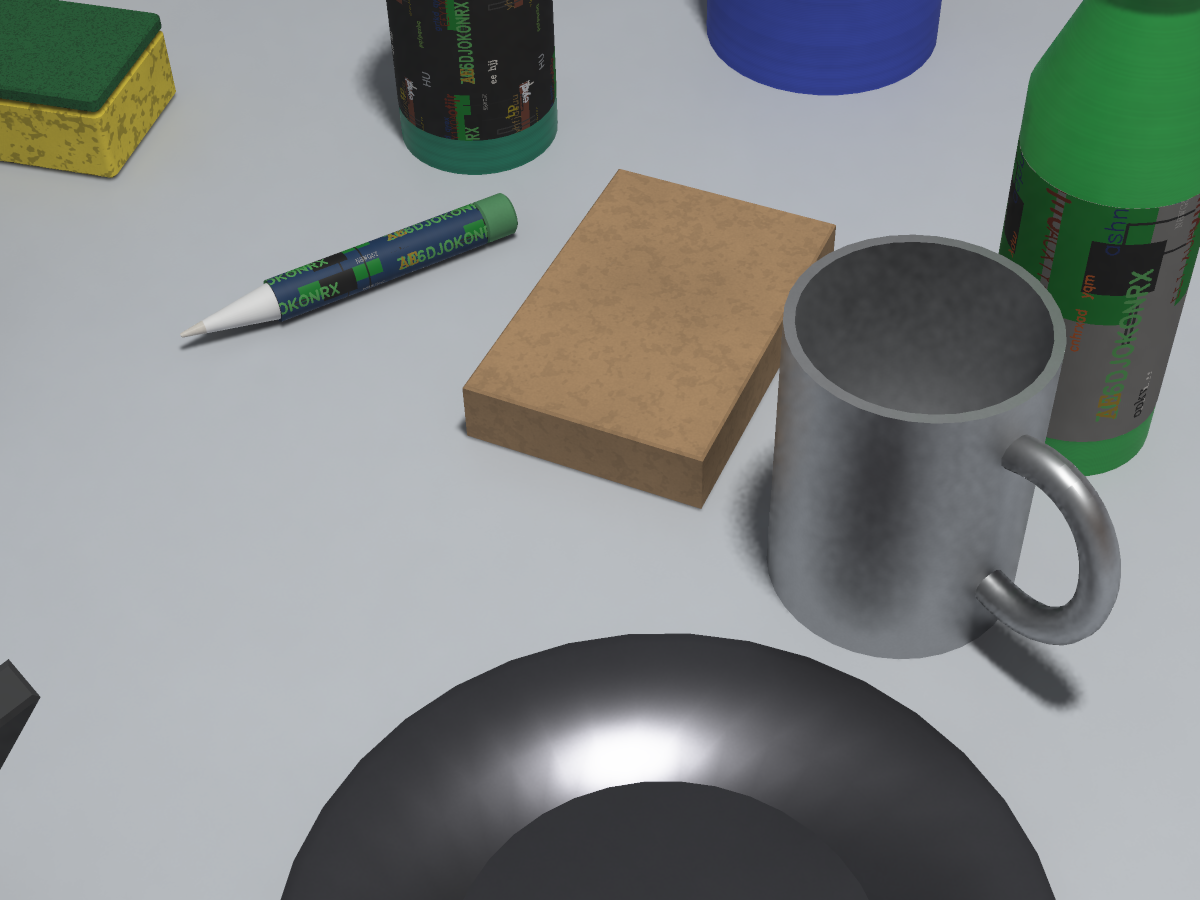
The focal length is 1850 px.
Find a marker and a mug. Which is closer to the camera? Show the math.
Marker: at (367, 265), depth ≈ 60.8 cm
Mug: at (924, 489), depth ≈ 45.7 cm
Comparison: 45.7 < 60.8
Closer: mug
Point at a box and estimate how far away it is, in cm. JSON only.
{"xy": [647, 337], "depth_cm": 56.7}
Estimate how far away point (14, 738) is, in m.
0.320
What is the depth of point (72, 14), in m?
0.674
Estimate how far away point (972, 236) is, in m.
0.631
